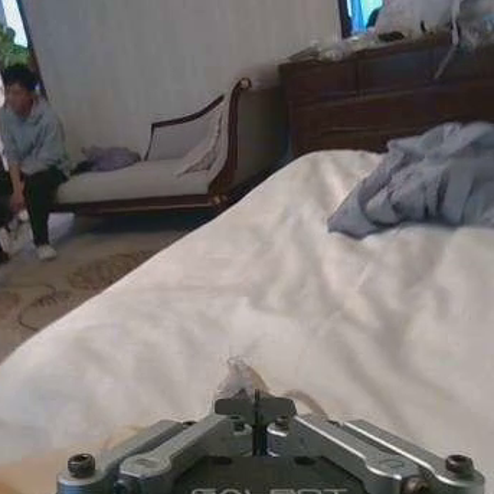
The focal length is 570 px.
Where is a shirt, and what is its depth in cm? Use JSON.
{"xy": [32, 140], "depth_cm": 365.0}
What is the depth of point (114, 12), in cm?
385.0
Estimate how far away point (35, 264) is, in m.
3.521
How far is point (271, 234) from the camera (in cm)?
100.1
